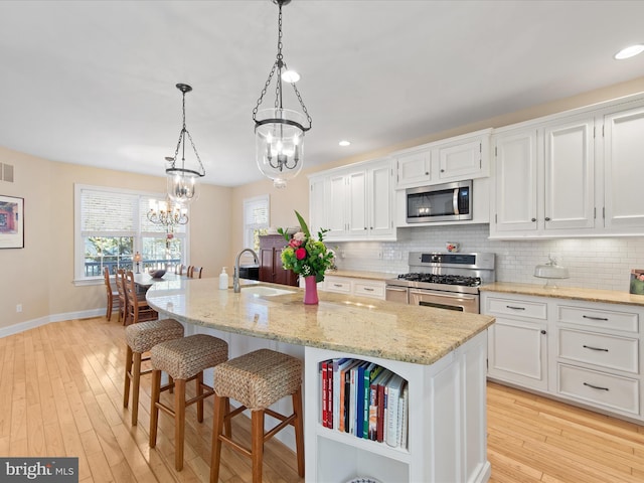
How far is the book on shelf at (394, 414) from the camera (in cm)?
125.1
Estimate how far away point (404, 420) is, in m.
1.235
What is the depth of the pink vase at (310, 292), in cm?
209.6
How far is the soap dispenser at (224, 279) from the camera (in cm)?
272.7
